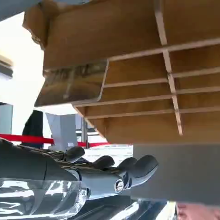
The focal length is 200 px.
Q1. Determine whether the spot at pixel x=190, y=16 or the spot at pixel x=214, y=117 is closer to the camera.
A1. The spot at pixel x=190, y=16, it seems.

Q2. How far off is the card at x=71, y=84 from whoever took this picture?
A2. 151 millimetres, roughly.

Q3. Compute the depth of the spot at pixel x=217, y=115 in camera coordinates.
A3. Roughly 228 millimetres from the viewpoint.

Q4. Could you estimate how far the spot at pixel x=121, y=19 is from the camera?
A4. It's 157 millimetres away.

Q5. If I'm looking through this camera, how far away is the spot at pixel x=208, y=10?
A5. The depth is 134 millimetres.

